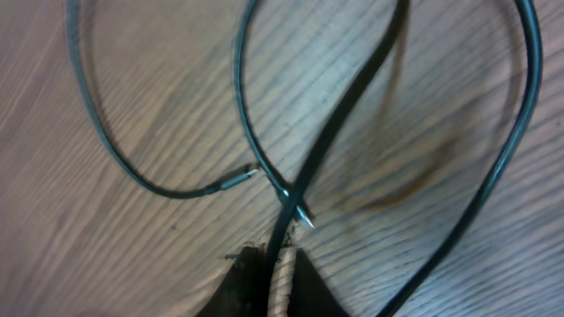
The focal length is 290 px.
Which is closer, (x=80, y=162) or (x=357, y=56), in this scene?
(x=357, y=56)

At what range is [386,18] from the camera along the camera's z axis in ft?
0.50

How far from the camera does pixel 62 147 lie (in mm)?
237

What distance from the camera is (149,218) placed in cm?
22.2

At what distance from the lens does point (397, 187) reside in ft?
0.54

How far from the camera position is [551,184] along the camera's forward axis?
14.3cm

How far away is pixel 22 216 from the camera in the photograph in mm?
266

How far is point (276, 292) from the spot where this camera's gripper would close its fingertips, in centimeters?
12.0

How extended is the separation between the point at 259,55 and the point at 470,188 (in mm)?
143

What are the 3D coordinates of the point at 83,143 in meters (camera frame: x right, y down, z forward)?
(-0.159, -0.011, 0.230)

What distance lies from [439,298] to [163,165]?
20.0 cm

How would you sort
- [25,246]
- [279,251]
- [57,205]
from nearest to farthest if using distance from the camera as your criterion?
[279,251], [57,205], [25,246]

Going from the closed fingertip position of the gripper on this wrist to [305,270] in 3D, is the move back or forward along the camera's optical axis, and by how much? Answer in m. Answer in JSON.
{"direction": "back", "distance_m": 0.021}

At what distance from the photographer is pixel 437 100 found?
0.15 meters

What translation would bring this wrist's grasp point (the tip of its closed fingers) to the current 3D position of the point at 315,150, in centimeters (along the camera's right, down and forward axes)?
(2.2, -3.9, 8.1)

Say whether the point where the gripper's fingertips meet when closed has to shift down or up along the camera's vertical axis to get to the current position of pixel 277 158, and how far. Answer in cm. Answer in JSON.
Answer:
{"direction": "up", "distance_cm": 3.4}

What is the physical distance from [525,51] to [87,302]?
36.8 cm

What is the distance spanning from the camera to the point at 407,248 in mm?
169

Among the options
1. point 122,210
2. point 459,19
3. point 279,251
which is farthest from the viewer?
point 122,210

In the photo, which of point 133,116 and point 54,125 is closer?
point 133,116

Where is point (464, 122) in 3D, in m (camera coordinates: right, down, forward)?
(0.098, -0.018, 0.150)

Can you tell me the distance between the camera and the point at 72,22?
21.4 cm

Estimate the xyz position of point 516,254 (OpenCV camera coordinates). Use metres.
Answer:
(0.128, 0.052, 0.152)

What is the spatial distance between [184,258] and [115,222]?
6.8 centimetres

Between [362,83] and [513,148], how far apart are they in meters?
0.08

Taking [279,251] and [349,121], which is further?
[279,251]
